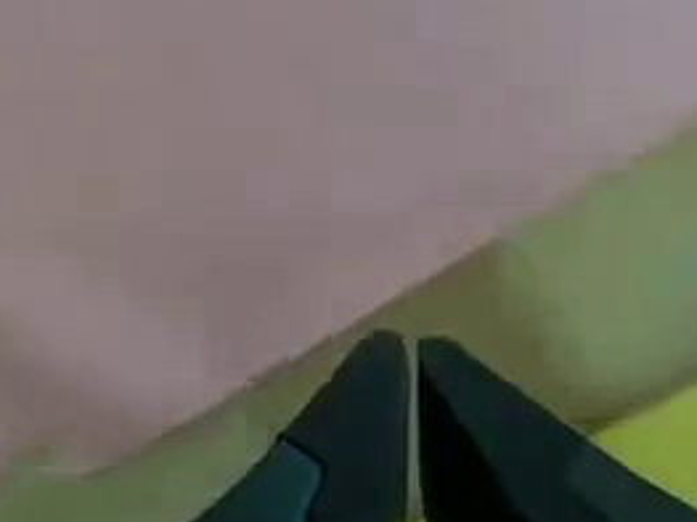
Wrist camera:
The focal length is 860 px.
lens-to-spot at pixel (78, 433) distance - 13.3 cm
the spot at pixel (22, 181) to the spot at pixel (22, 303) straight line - 1.9 cm
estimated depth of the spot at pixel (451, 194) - 13.2 cm
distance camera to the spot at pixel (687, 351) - 13.2 cm
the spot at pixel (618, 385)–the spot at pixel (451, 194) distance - 3.9 cm
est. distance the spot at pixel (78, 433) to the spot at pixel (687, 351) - 9.4 cm
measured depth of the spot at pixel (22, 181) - 13.2 cm
